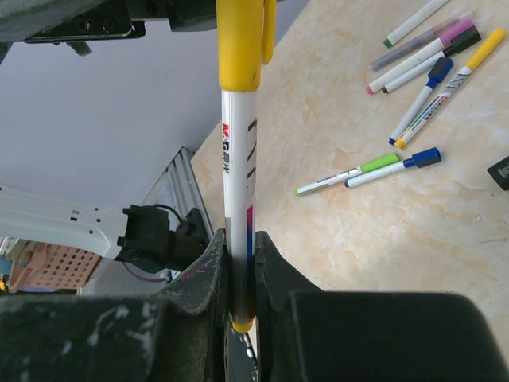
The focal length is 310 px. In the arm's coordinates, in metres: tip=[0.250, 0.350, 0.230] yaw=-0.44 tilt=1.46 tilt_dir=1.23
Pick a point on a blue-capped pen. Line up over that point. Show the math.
Blue-capped pen: at (439, 72)
Where the gripper would land: (413, 305)
Gap right in the picture ≈ 0.095 m
Gap up in the picture ≈ 0.221 m
Picture right, in the arm's axes = (cos(yaw), sin(yaw)) = (cos(-0.44), sin(-0.44)) = (0.905, -0.426)
Picture up, in the arm's axes = (-sin(yaw), cos(yaw)) = (0.426, 0.905)
Move = gap right * picture right + gap up * picture up = 0.095 * (0.905, -0.426) + 0.221 * (0.426, 0.905) = (0.180, 0.160) m
Goal = tip + move = (0.250, 0.350) + (0.180, 0.160) = (0.430, 0.510) m
Length of the move = sqrt(0.180^2 + 0.160^2) = 0.241 m
Lined up to begin with (within 0.02 m)? 0.241 >= 0.02, so no
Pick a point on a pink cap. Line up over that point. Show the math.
Pink cap: at (467, 23)
Where the gripper would land: (413, 305)
Gap right in the picture ≈ 0.135 m
Gap up in the picture ≈ 0.262 m
Picture right, in the arm's axes = (cos(yaw), sin(yaw)) = (cos(-0.44), sin(-0.44)) = (0.905, -0.426)
Picture up, in the arm's axes = (-sin(yaw), cos(yaw)) = (0.426, 0.905)
Move = gap right * picture right + gap up * picture up = 0.135 * (0.905, -0.426) + 0.262 * (0.426, 0.905) = (0.234, 0.180) m
Goal = tip + move = (0.250, 0.350) + (0.234, 0.180) = (0.484, 0.530) m
Length of the move = sqrt(0.234^2 + 0.180^2) = 0.295 m
Lined up to begin with (within 0.02 m)? 0.295 >= 0.02, so no
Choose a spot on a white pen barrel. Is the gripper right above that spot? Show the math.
White pen barrel: at (391, 169)
Where the gripper would land: (413, 305)
Gap right in the picture ≈ 0.018 m, ignoring height (the point only appears left of the landing spot because of the viewpoint)
Gap up in the picture ≈ 0.137 m
Picture right, in the arm's axes = (cos(yaw), sin(yaw)) = (cos(-0.44), sin(-0.44)) = (0.905, -0.426)
Picture up, in the arm's axes = (-sin(yaw), cos(yaw)) = (0.426, 0.905)
Move = gap right * picture right + gap up * picture up = 0.018 * (0.905, -0.426) + 0.137 * (0.426, 0.905) = (0.075, 0.116) m
Goal = tip + move = (0.250, 0.350) + (0.075, 0.116) = (0.325, 0.466) m
Length of the move = sqrt(0.075^2 + 0.116^2) = 0.138 m
Lined up (within 0.02 m)? 0.138 >= 0.02, so no
